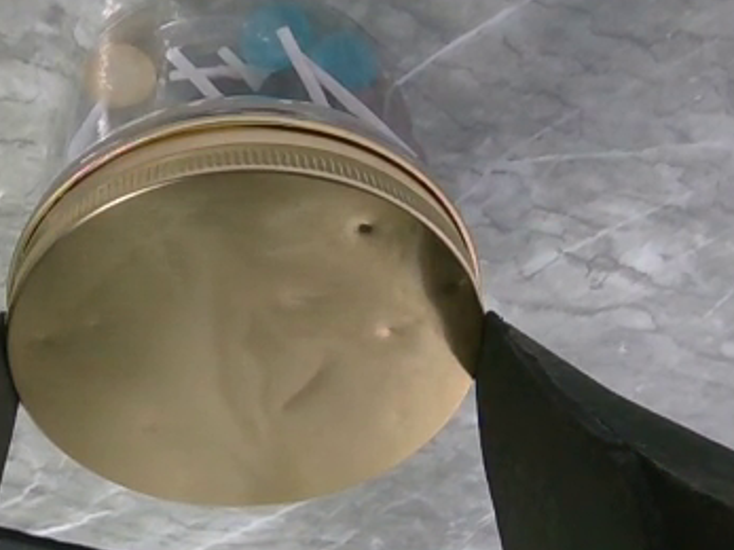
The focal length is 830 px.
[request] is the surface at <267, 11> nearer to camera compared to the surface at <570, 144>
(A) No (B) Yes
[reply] (B)
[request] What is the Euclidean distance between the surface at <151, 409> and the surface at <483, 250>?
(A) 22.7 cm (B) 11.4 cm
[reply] (B)
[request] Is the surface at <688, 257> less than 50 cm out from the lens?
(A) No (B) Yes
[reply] (B)
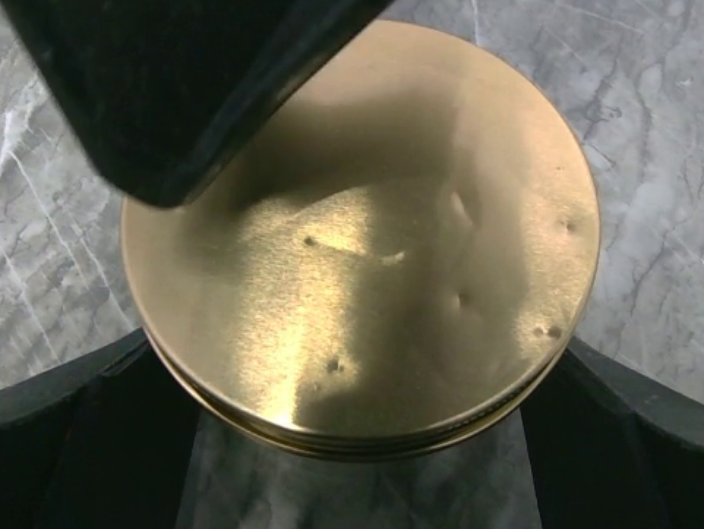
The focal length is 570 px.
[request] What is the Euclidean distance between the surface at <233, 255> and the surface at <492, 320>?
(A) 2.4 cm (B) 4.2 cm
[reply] (B)
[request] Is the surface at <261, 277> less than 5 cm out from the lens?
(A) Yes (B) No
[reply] (B)
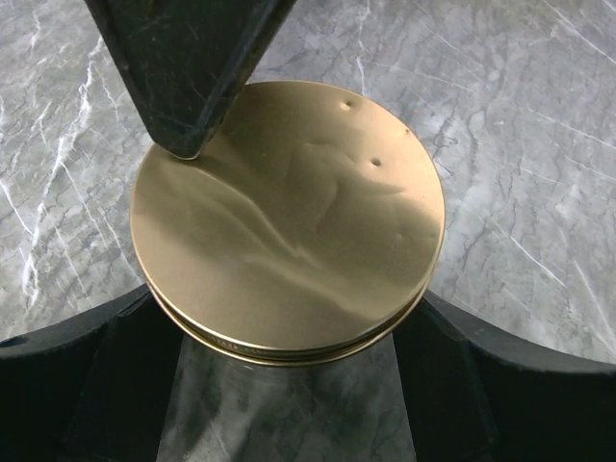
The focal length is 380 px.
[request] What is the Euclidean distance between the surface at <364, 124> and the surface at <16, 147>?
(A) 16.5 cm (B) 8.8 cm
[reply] (A)
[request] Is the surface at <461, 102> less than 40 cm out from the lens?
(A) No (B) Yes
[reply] (B)
